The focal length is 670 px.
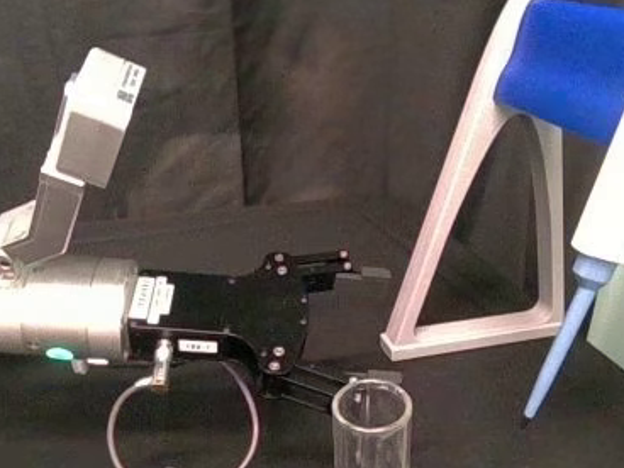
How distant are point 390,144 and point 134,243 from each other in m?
0.339

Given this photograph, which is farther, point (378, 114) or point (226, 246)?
point (378, 114)

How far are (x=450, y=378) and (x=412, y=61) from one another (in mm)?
435

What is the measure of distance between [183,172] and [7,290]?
465 mm

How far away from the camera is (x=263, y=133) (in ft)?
2.632

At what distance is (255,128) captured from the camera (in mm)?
798

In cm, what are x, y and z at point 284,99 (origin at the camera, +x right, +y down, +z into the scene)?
(-3.2, -15.6, 79.2)

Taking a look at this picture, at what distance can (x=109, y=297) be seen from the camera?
0.351 m

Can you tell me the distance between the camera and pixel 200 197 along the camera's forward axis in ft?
2.673

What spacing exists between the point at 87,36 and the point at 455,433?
0.534 m

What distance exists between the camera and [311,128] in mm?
817

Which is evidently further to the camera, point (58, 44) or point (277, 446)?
point (58, 44)

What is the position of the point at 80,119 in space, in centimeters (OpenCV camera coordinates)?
(-8.9, -4.4, 26.1)

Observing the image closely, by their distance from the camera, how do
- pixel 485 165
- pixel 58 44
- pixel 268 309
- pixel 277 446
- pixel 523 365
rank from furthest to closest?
pixel 485 165 > pixel 58 44 > pixel 523 365 > pixel 277 446 > pixel 268 309

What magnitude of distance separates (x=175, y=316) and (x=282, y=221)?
0.435 m

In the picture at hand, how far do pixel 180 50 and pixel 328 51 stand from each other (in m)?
0.167

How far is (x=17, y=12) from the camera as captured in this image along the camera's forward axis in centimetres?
67.4

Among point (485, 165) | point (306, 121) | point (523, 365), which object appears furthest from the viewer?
point (485, 165)

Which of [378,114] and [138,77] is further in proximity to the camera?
[378,114]

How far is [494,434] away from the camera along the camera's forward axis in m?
0.454

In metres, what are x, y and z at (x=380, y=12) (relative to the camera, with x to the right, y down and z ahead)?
(0.078, -0.250, 0.775)

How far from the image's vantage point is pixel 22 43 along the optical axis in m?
0.687

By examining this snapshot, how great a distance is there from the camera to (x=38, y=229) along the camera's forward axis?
12.24 inches
